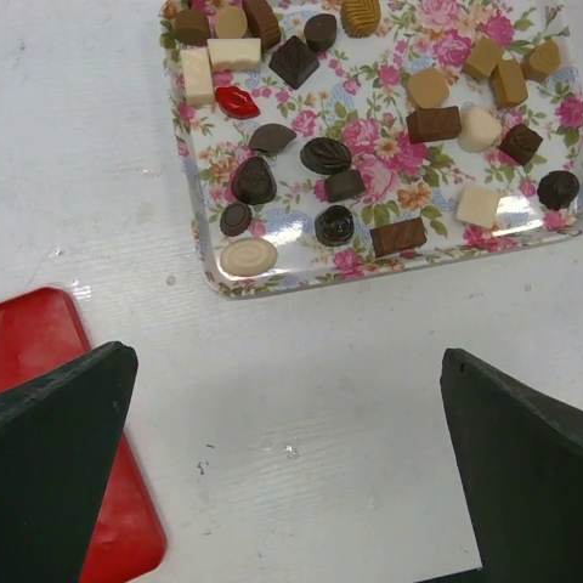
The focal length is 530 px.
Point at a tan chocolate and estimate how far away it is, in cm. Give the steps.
Location: (508, 78)
Edges: (502, 60), (514, 106)
Size in the image = sqrt((514 - 502)^2 + (106 - 60)^2) = 48 px
Actual size ≈ 3.5 cm
Distance = focal length * actual size / size in the image = 530 * 3.5 / 48 = 38.6 cm
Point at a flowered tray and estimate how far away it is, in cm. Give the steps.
Location: (346, 106)
Edges: (181, 155), (580, 86)
Size in the image = sqrt((580 - 181)^2 + (155 - 86)^2) = 405 px
Actual size ≈ 29.6 cm
Distance = focal length * actual size / size in the image = 530 * 29.6 / 405 = 38.7 cm
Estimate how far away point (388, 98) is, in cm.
38.1
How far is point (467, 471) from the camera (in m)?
0.125
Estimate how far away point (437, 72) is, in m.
0.377
